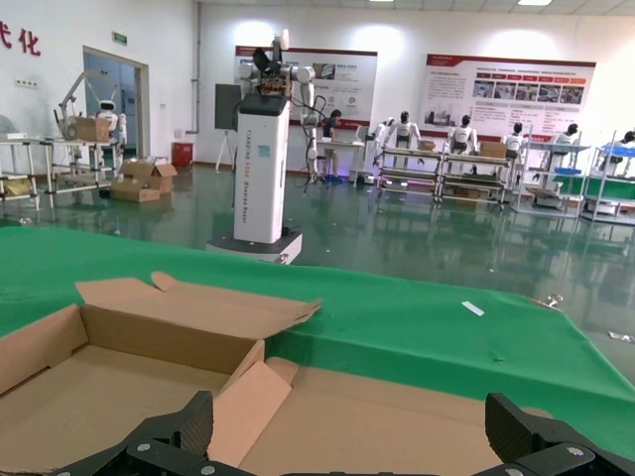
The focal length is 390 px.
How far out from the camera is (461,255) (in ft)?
11.887

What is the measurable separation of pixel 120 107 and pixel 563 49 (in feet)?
22.649

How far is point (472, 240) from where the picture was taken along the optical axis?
411.1 centimetres

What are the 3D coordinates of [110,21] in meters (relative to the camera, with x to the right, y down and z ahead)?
(-2.997, -3.143, 5.509)

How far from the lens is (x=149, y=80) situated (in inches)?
247.60

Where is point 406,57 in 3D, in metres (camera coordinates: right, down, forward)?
(1.405, -2.976, 6.270)

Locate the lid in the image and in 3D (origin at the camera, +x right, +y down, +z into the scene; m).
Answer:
(396,416), at (0.080, 0.183, 0.401)

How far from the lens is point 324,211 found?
4.807m

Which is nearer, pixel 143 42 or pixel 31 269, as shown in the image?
pixel 31 269

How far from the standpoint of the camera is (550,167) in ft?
19.009

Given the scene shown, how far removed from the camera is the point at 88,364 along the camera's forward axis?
1.493 ft

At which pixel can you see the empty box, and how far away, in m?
(99,378), 0.432 m

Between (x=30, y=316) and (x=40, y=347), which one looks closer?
(x=40, y=347)

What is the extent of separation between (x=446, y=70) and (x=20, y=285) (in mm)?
6729

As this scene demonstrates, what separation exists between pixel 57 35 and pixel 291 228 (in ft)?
13.478

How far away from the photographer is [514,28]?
5911 mm

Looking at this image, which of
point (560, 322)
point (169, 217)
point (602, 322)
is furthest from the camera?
point (169, 217)

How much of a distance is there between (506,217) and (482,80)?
2.383 m

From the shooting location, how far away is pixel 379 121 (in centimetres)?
651.8
